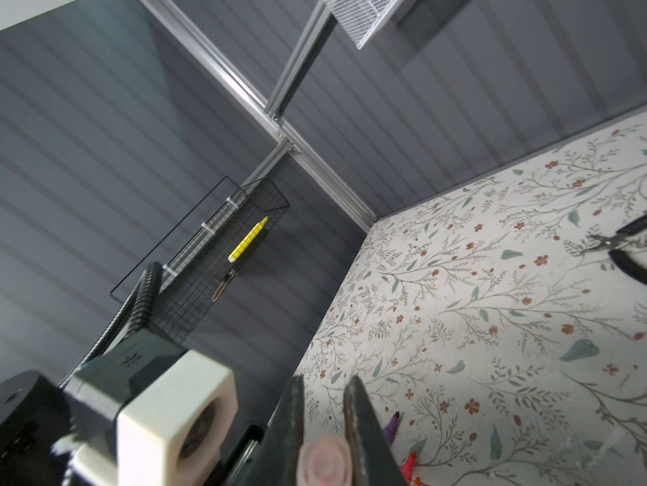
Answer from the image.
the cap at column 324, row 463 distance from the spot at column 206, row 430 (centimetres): 6
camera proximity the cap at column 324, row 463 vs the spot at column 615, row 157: cap at column 324, row 463
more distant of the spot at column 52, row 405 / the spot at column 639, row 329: spot at column 639, row 329
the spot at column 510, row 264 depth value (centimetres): 39
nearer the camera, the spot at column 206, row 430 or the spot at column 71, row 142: spot at column 206, row 430
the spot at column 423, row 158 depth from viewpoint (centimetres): 68
